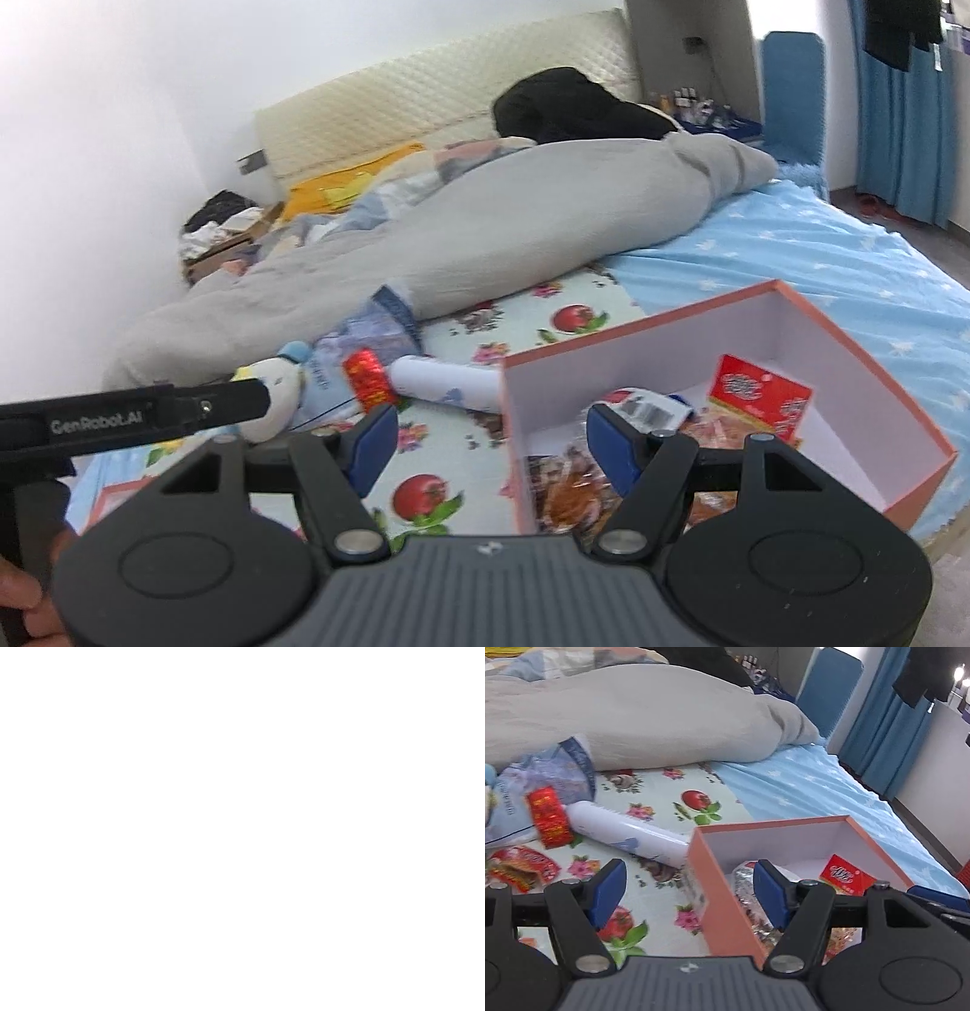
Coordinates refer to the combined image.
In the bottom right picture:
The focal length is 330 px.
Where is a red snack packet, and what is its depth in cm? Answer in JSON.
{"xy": [522, 867], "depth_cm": 42.7}
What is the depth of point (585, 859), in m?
0.508
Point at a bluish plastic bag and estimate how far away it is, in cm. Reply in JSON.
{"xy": [550, 778], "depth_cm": 52.7}
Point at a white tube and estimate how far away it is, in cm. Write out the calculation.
Pixel: (629, 833)
Edges: (620, 849), (631, 817)
Apparent size = sqrt((631 - 620)^2 + (849 - 817)^2) = 34 px
Real size ≈ 5.7 cm
Depth = focal length * real size / apparent size = 330 * 5.7 / 34 = 55.3 cm
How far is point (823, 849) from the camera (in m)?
0.623
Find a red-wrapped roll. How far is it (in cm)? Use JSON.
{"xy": [548, 817], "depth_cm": 51.2}
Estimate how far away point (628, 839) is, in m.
0.517
